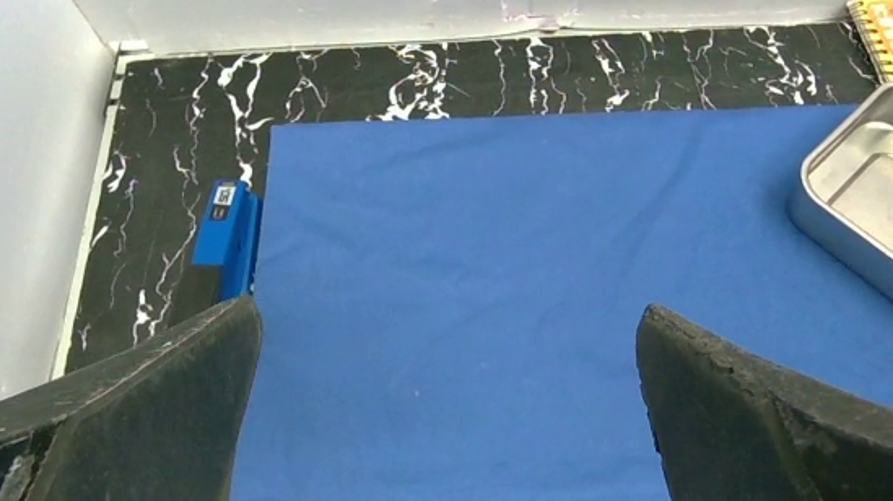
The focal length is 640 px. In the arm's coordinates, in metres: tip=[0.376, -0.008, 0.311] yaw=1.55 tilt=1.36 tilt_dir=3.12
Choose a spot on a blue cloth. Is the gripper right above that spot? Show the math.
Blue cloth: at (448, 459)
Spot straight below the gripper: (441, 478)
Gap right in the picture: about 0.004 m
Gap up in the picture: about 0.011 m
Picture right, in the arm's axes = (cos(yaw), sin(yaw)) = (cos(1.55), sin(1.55)) = (0.021, 1.000)
Picture up, in the arm's axes = (-sin(yaw), cos(yaw)) = (-1.000, 0.021)
Move = gap right * picture right + gap up * picture up = 0.004 * (0.021, 1.000) + 0.011 * (-1.000, 0.021) = (-0.011, 0.004) m
Goal = tip + move = (0.376, -0.008) + (-0.011, 0.004) = (0.365, -0.004) m
Length of the move = sqrt((-0.011)^2 + 0.004^2) = 0.012 m
Lined up (within 0.02 m)? 0.012 < 0.02, so yes
